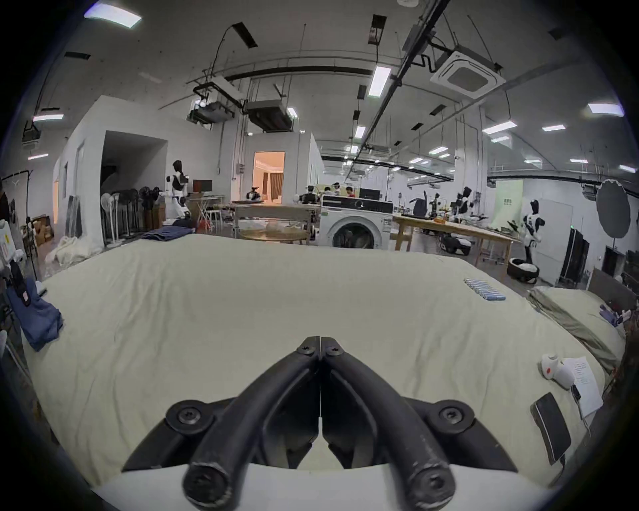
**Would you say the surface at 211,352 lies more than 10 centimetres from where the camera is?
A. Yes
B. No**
A.

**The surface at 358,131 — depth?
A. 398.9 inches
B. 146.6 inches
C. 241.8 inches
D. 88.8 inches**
C.

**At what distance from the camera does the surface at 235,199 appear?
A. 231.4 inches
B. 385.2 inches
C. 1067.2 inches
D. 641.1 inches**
A.

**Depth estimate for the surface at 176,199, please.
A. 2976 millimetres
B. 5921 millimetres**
A.

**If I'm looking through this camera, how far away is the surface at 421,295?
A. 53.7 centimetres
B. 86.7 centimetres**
A.

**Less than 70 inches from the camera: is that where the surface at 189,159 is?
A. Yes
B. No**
B.

